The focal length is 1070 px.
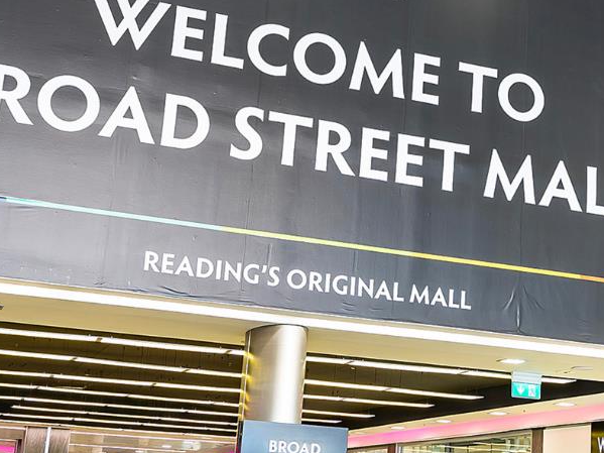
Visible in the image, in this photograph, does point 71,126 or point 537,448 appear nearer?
point 71,126

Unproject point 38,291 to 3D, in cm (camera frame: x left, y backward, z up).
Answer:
(177, -764, -45)

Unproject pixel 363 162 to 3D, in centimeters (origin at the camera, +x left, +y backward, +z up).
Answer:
(-50, -839, 49)

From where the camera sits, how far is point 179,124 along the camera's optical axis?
8.09m

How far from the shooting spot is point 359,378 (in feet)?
45.7

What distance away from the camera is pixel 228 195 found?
801 centimetres

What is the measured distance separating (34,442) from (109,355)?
40.2 feet

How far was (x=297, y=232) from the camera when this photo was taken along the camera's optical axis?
26.7 feet

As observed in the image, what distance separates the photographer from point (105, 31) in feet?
26.7

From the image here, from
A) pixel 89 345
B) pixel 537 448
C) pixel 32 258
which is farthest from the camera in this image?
pixel 537 448

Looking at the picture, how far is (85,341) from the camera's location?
1235 centimetres

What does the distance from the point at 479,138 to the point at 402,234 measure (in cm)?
111

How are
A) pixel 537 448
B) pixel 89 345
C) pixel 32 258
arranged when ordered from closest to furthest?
pixel 32 258, pixel 89 345, pixel 537 448

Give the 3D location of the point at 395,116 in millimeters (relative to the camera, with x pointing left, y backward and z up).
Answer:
(-770, -8591, 880)

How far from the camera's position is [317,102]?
8450 mm

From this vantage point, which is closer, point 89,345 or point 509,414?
point 89,345

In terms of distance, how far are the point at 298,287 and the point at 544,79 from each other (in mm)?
2937

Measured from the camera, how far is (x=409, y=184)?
27.8 feet

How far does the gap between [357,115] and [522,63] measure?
166 centimetres

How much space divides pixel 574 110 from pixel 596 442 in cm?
564

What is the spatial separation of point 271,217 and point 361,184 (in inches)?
30.6

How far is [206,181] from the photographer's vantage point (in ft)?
26.3

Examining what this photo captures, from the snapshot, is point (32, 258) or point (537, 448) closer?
point (32, 258)
